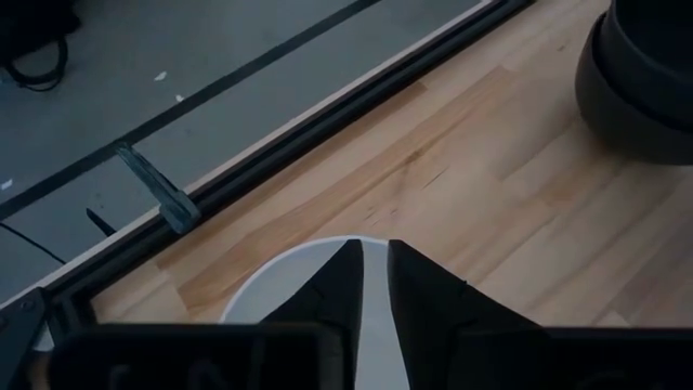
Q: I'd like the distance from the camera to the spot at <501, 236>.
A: The camera is 0.278m from the spot at <501, 236>.
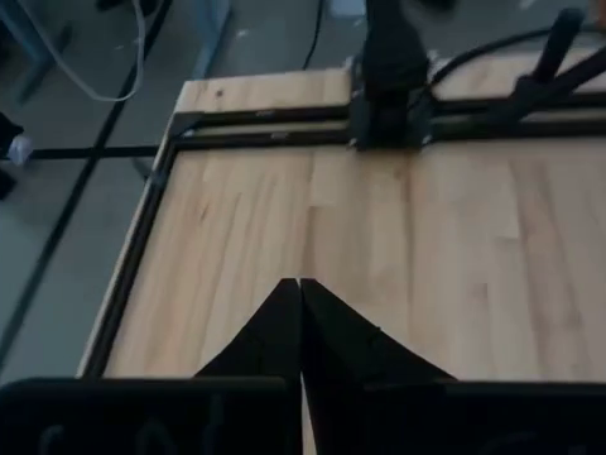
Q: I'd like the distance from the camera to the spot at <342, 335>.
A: The camera is 0.073m from the spot at <342, 335>.
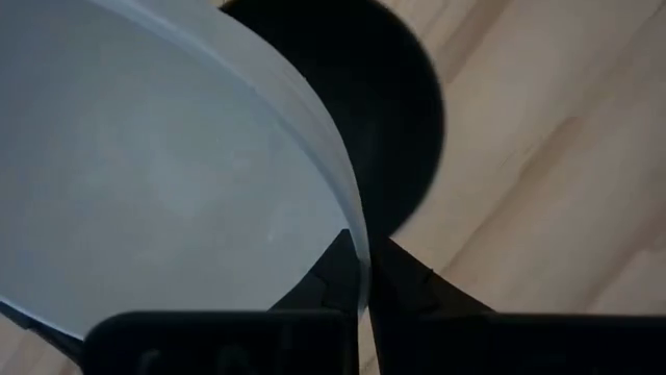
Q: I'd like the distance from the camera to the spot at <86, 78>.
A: The camera is 0.114m from the spot at <86, 78>.
